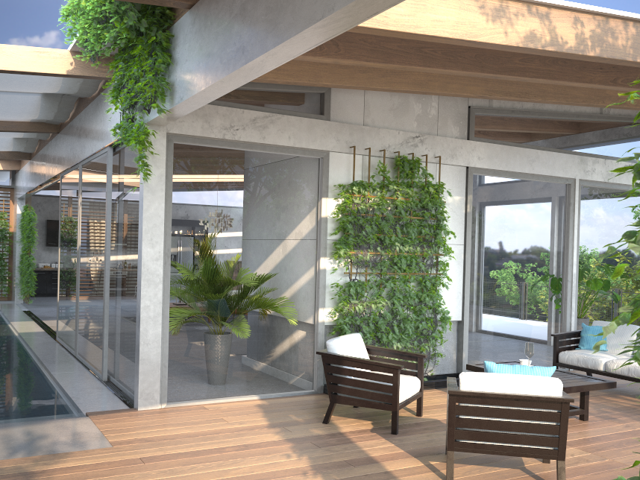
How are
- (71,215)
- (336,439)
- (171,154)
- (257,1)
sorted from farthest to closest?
(71,215)
(171,154)
(336,439)
(257,1)

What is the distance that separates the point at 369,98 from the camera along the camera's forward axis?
7531 mm

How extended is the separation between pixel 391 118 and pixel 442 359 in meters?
3.00

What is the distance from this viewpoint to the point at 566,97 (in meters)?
8.35

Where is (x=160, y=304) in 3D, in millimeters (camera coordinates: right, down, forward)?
(-1526, 618, 6296)

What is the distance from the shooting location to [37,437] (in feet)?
17.1

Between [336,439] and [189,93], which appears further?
[336,439]

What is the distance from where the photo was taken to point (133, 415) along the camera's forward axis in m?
6.00

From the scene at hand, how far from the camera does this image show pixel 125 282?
7122mm

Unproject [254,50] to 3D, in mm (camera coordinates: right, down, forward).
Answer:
(-397, -1151, 4039)

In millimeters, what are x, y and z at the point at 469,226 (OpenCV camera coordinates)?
(1854, -161, 8246)

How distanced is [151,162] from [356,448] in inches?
127

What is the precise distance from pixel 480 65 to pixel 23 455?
5.25 m

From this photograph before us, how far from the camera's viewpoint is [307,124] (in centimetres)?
710

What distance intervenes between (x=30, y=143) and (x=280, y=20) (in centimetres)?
1121

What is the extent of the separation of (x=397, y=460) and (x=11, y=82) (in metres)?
6.16

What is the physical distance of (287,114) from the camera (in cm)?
700

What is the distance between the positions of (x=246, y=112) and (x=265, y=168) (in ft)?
1.94

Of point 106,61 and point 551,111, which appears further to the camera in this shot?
point 551,111

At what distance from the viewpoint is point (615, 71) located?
747 centimetres

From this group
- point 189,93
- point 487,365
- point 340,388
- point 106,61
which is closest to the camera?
point 487,365

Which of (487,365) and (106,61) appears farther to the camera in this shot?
(106,61)

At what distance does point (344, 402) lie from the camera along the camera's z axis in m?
5.84
